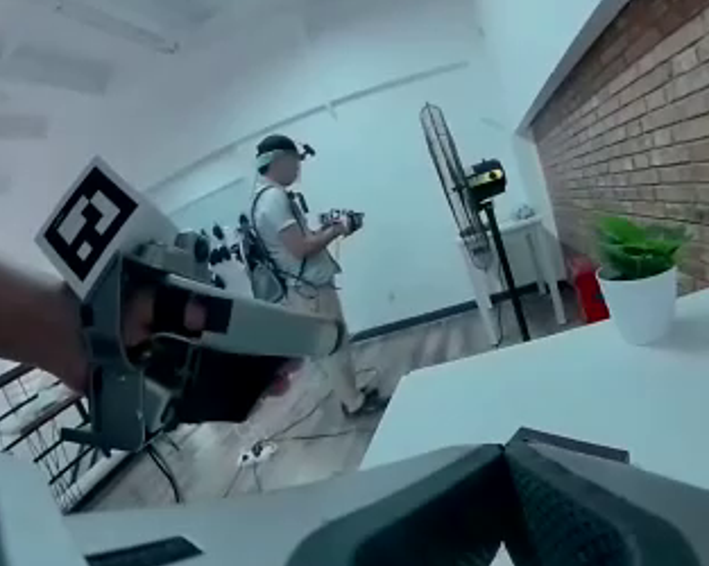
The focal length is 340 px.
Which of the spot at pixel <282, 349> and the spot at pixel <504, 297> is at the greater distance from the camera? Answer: The spot at pixel <504, 297>.
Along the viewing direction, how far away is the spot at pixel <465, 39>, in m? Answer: 2.50 meters.
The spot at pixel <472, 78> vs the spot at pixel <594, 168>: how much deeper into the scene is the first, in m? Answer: 1.28 meters.
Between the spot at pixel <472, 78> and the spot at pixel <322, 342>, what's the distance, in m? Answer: 3.07 meters.
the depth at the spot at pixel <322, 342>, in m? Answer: 0.22 meters.
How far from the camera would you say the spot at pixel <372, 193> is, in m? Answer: 3.10 meters.
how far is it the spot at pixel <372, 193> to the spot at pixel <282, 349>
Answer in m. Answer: 3.01 meters.
